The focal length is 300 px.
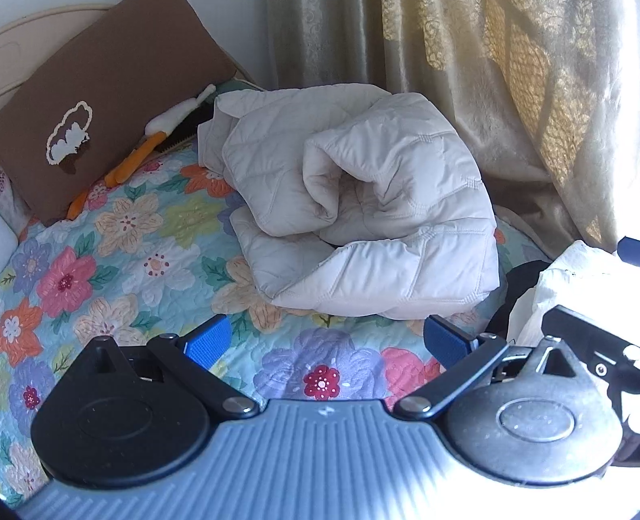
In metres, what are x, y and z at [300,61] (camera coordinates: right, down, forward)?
(-0.071, -0.675, 0.877)

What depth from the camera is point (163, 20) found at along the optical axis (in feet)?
1.573

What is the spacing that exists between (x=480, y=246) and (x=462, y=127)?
0.395m

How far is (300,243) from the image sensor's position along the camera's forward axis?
1.508 feet

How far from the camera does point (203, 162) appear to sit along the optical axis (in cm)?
59.4

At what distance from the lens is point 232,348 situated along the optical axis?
14.88 inches

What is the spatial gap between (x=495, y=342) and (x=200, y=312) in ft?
1.322

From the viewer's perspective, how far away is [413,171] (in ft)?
1.103

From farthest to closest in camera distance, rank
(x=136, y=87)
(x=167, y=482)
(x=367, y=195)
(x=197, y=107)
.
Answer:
(x=197, y=107) → (x=136, y=87) → (x=367, y=195) → (x=167, y=482)

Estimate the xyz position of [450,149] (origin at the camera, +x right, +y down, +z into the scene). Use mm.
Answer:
(170, -143, 351)

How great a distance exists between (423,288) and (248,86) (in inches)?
25.90

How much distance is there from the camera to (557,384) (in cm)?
5.9

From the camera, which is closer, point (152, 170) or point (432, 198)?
point (432, 198)

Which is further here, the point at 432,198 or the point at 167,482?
the point at 432,198

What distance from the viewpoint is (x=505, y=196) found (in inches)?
21.65

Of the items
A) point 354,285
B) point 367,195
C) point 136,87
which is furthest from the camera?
point 136,87

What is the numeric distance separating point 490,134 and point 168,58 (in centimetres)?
76.7

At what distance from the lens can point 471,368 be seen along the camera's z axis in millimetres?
75

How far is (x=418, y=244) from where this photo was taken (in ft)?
1.091

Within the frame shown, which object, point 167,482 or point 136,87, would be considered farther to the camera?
point 136,87

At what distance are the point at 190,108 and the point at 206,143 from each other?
0.578 ft

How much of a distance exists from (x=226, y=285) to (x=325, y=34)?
82.5 cm

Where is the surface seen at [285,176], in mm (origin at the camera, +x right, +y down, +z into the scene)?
(-51, -123, 436)
